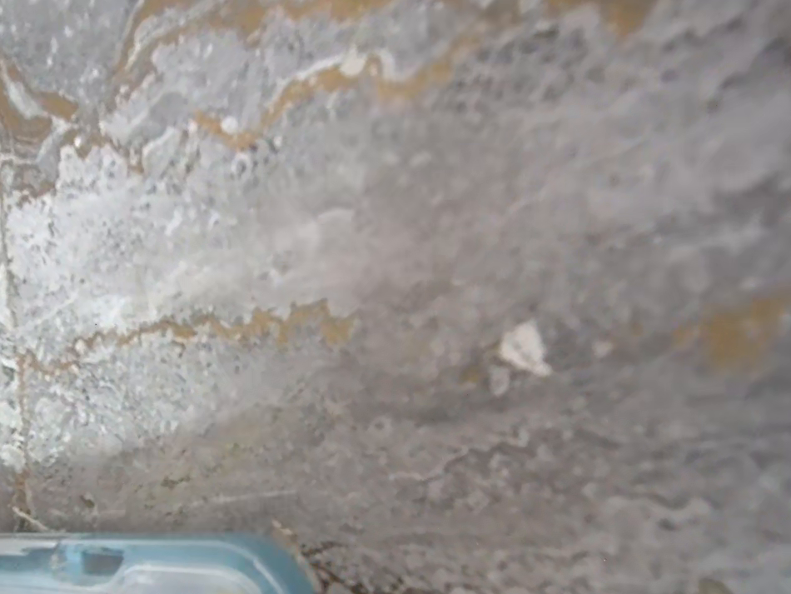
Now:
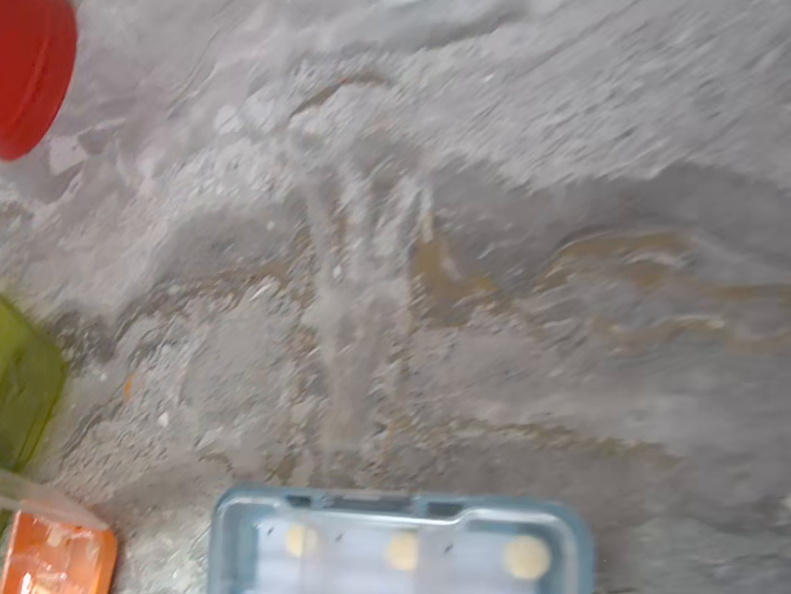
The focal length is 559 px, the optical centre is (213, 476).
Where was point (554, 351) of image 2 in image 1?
[165, 189]
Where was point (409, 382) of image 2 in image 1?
[20, 297]
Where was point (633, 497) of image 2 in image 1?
[305, 400]
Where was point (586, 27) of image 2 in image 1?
out of view
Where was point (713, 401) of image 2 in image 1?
[375, 206]
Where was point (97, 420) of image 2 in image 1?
out of view
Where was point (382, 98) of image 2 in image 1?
out of view
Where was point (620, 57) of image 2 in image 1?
out of view
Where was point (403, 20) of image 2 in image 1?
out of view
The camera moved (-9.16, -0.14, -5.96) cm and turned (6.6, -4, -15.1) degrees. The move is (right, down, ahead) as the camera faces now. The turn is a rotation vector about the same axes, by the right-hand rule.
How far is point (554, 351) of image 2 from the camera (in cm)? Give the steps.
In image 1: (165, 189)
Lens distortion: small, but non-square pixels can throw off triangulation
Depth ~ 16.6 cm
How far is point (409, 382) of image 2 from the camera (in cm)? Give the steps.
In image 1: (20, 297)
Lens distortion: small, but non-square pixels can throw off triangulation
Depth ~ 19.1 cm
